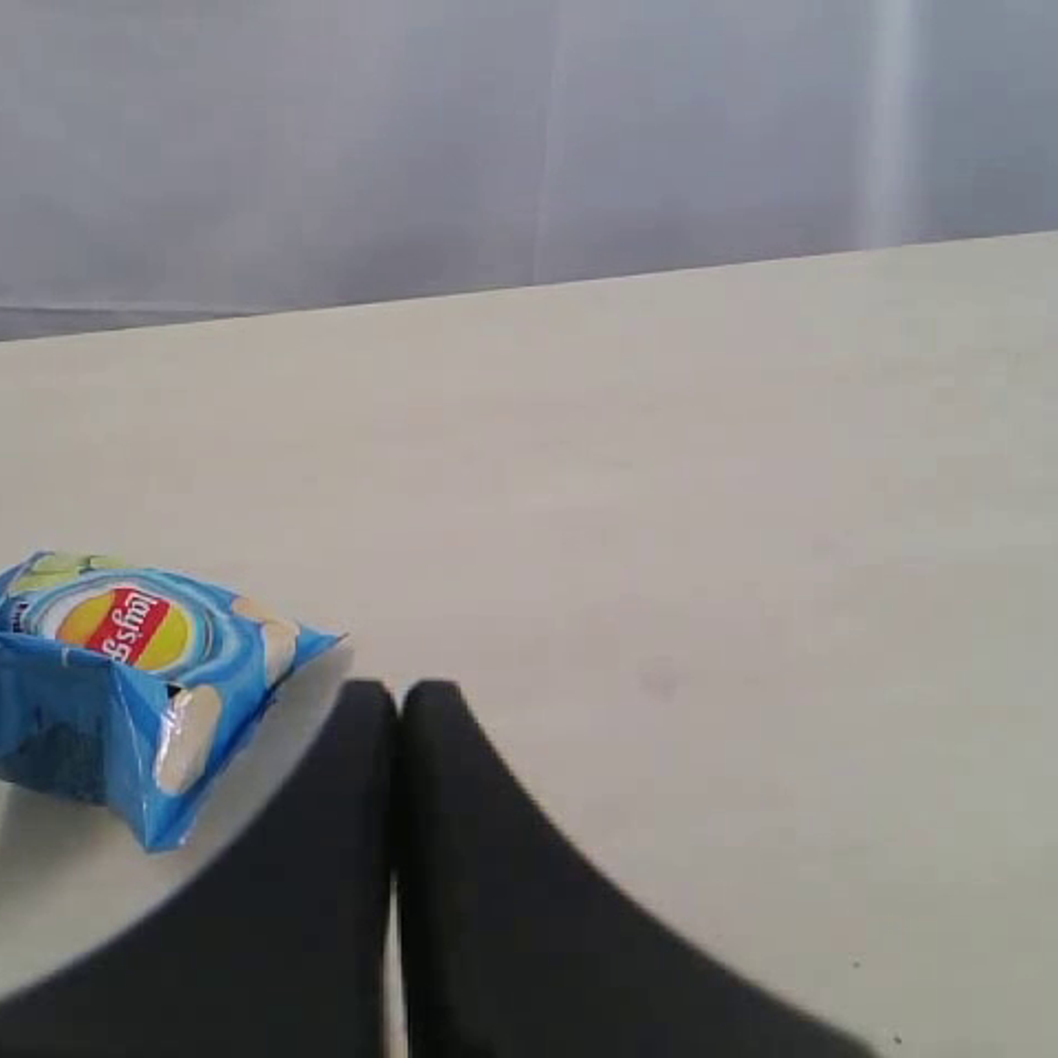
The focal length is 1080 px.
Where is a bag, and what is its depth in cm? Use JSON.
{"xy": [89, 673], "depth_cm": 30.8}
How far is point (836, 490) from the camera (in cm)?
44.9
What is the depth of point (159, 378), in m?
0.61
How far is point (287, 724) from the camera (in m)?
0.38
